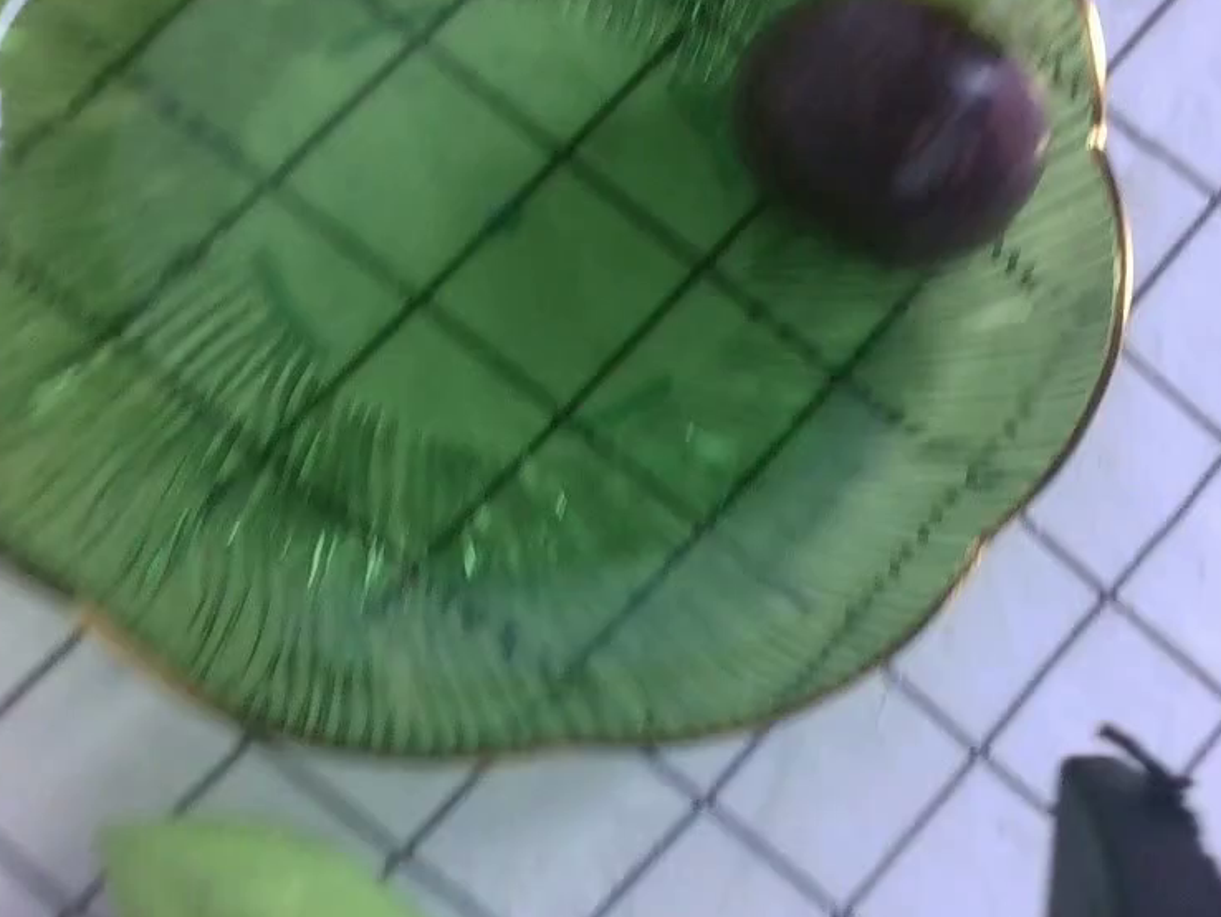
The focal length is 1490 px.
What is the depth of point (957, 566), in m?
0.298
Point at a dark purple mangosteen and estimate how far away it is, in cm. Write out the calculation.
Location: (889, 123)
Edges: (766, 27), (1014, 216)
Size in the image = sqrt((1014 - 766)**2 + (216 - 27)**2) = 312 px
Actual size ~ 6.5 cm
Depth = focal length * actual size / size in the image = 1490 * 6.5 / 312 = 31.0 cm
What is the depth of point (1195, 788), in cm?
33.5
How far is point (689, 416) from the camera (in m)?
0.331
